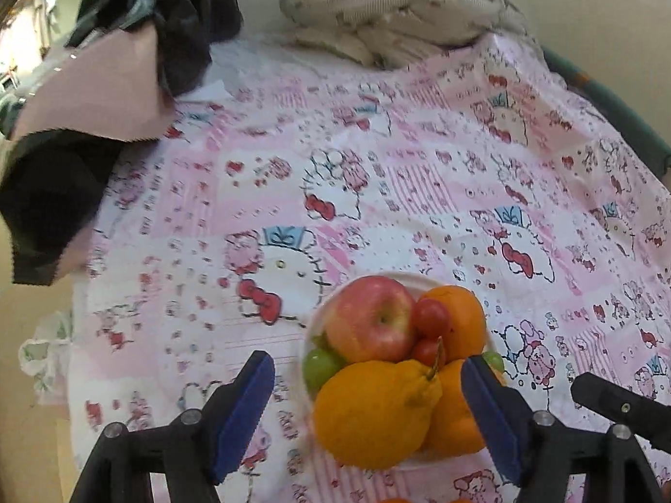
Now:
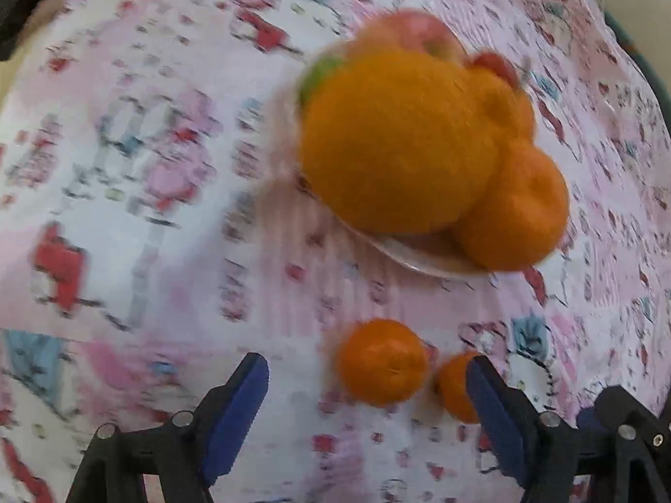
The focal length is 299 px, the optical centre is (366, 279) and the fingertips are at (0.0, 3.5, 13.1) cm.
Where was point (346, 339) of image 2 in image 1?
out of view
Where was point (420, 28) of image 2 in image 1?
[373, 298]
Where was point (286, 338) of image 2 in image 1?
out of view
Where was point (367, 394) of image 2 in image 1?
out of view
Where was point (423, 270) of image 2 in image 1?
[412, 467]
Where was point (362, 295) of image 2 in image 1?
[378, 484]
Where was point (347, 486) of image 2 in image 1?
out of view
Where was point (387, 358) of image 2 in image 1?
out of view
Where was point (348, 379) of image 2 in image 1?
out of view
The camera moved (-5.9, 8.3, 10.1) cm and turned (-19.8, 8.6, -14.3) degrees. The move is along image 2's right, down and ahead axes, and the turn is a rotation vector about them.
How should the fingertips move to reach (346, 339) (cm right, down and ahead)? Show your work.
Same point in image 1: out of view, so can't triangulate
Depth ≈ 14.3 cm
Right of the camera = (x − centre x) × depth / focal length = (346 − 366) × 14.3 / 299 = -1.0 cm
Down from the camera = (y − centre y) × depth / focal length = (339 − 279) × 14.3 / 299 = 2.9 cm
Offset = (right, down, depth) − fingertips = (-1.0, 2.9, 14.3) − (0.0, 3.5, 13.1) = (-1.0, -0.6, 1.2) cm
Between the fingers? maybe
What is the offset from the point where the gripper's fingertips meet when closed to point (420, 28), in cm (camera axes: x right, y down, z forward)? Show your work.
Same point in image 1: (373, 298)
Lens distortion: too large to triangulate
Depth ≈ 12.9 cm
Right of the camera ≈ 3.2 cm
Down from the camera ≈ -14.9 cm
Offset = (right, down, depth) − fingertips = (3.2, -14.9, 12.9) − (0.0, 3.5, 13.1) = (3.2, -18.4, -0.2) cm
Between the fingers? no
